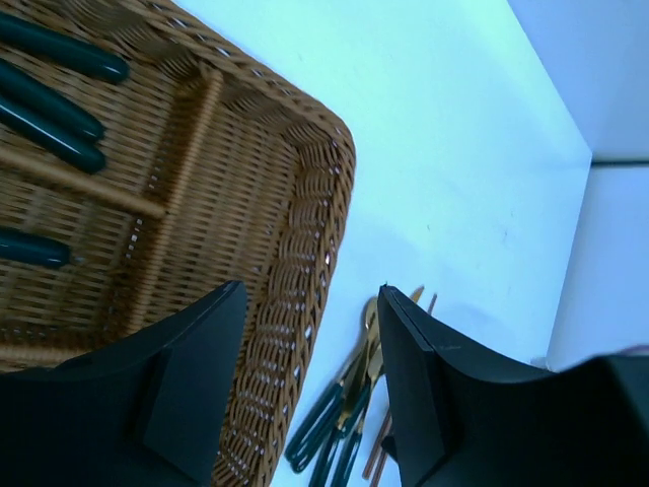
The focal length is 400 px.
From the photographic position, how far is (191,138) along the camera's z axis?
0.220 metres

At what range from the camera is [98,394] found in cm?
5.7

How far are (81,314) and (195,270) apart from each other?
7.5cm

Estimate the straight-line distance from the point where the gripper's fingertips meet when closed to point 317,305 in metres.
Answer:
0.147

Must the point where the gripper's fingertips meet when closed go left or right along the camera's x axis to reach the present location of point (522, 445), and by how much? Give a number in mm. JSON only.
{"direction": "right", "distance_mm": 30}

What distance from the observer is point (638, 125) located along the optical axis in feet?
2.324

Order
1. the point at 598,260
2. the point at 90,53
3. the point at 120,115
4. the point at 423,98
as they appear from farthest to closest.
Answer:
the point at 598,260 > the point at 423,98 > the point at 120,115 > the point at 90,53

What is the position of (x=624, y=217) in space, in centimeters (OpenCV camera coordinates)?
(59.9, -5.9, 78.7)

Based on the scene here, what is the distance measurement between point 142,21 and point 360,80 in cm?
22.1

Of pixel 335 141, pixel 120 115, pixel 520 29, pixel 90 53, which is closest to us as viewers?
pixel 90 53

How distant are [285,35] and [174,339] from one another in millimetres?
300

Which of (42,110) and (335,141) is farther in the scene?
(335,141)

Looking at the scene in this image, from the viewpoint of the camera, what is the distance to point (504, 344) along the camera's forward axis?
64.9 cm

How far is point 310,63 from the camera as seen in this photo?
33.9 centimetres

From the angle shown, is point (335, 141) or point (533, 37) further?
point (533, 37)

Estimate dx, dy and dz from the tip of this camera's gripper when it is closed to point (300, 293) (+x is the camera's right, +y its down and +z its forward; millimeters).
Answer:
(-12, 18, 149)

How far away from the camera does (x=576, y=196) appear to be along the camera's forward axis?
0.801 meters

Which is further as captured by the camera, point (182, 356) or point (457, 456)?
point (182, 356)

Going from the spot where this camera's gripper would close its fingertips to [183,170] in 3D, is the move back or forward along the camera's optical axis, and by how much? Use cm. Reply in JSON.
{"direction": "forward", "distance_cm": 6.9}

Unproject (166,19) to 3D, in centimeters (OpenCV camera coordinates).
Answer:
(-8.3, -11.9, 20.6)

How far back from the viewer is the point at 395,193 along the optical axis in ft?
1.412

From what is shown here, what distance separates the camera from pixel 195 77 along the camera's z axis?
239 millimetres

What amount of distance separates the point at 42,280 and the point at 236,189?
13.7 cm

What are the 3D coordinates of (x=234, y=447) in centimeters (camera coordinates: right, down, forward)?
(-6.8, 15.2, 29.9)

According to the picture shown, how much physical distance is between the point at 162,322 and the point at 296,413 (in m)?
0.303

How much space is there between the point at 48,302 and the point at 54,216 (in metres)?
0.050

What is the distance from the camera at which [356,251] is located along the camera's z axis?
0.400 metres
